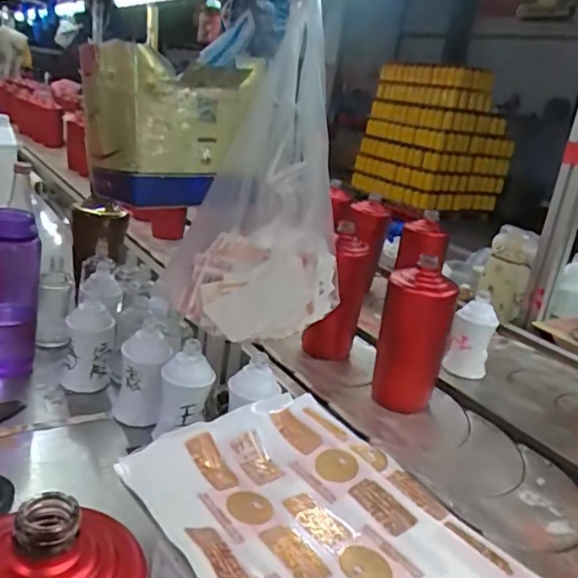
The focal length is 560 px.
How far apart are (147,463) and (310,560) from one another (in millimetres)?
159

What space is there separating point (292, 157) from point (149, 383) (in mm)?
292

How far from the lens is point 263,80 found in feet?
1.694

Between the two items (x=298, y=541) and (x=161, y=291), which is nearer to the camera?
(x=298, y=541)

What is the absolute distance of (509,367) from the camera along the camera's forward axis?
2.920ft

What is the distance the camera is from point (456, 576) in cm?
42.6

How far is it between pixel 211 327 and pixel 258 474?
15.3 cm

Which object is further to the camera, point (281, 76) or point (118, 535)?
point (281, 76)

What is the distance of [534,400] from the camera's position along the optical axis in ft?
2.660

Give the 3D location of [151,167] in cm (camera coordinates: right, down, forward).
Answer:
(-11.9, -10.5, 47.4)

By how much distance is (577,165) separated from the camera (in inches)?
37.96

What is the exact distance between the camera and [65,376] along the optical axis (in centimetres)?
66.5

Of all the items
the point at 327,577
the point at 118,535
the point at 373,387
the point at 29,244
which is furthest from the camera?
the point at 373,387

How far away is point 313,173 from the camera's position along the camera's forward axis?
0.514 m

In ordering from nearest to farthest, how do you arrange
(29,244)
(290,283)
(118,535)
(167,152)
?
(118,535), (167,152), (290,283), (29,244)

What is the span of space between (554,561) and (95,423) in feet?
1.578

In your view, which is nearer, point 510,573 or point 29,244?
point 510,573

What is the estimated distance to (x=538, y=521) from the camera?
0.554 meters

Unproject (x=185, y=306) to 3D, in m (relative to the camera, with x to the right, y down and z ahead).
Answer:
(-0.104, 0.017, 0.556)

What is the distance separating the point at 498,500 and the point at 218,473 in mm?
292

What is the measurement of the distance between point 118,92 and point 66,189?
1.152 meters

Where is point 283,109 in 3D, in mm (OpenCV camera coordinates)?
(-5, -167, 514)

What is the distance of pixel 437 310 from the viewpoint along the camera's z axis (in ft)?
2.195
